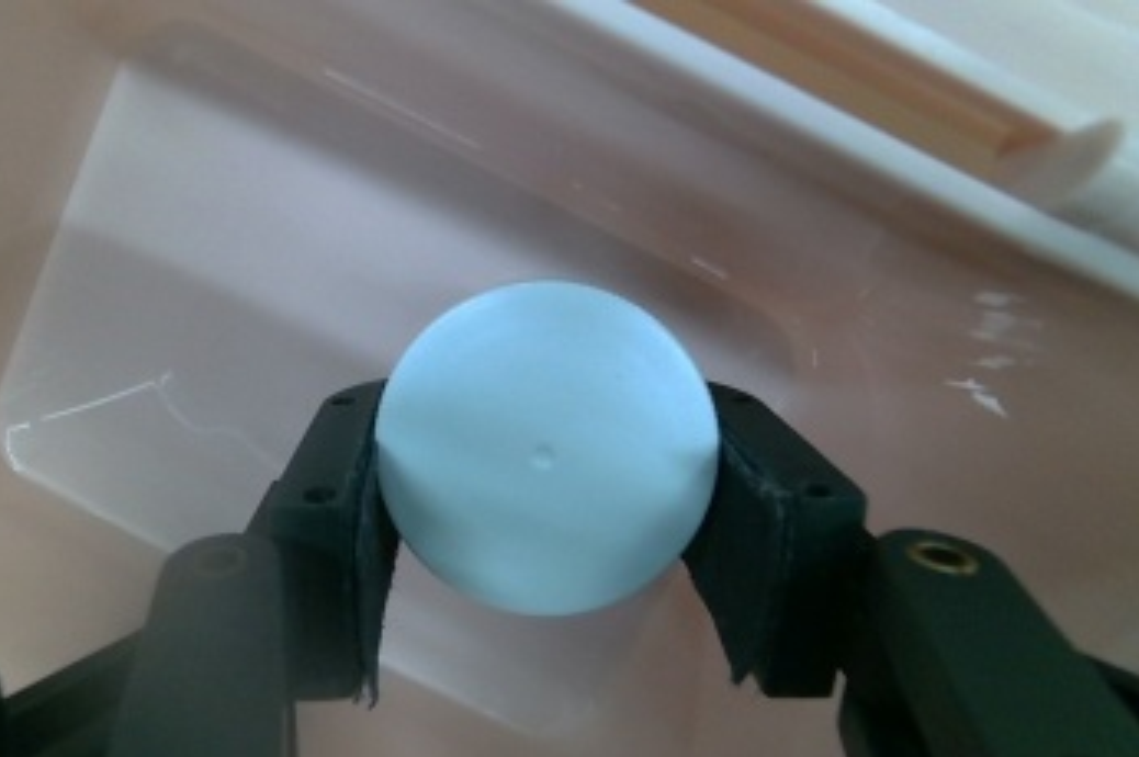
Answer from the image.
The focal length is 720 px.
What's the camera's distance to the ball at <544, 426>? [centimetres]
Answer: Approximately 8.1 centimetres.
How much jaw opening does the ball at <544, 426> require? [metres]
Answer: Looks like 0.039 metres.
